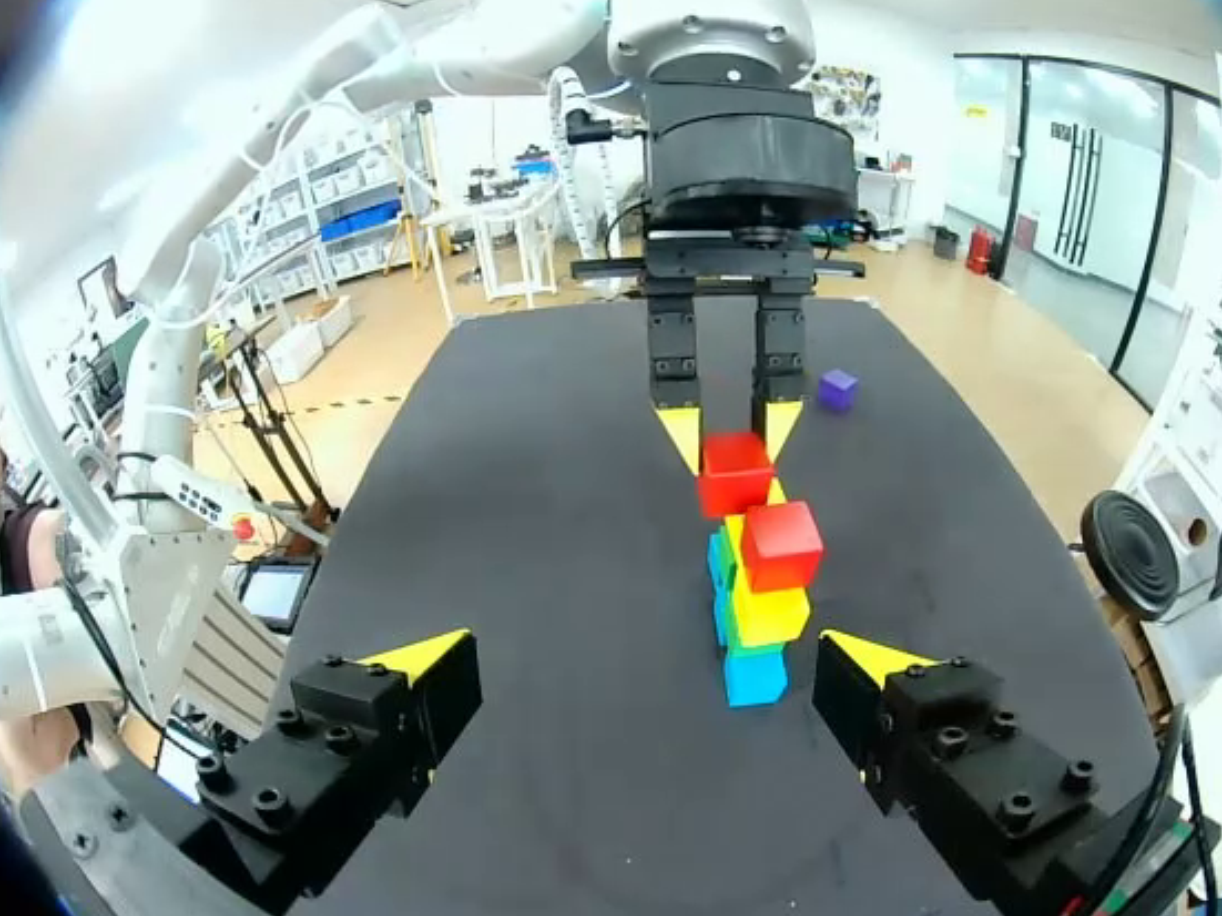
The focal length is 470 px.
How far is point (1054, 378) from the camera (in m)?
2.078
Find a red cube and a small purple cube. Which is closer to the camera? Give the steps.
Red cube: pixel (779, 544), depth: about 19.9 cm
Small purple cube: pixel (839, 384), depth: about 45.9 cm
Comparison: 19.9 < 45.9
Closer: red cube
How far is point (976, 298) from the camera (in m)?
2.928
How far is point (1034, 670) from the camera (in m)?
0.239
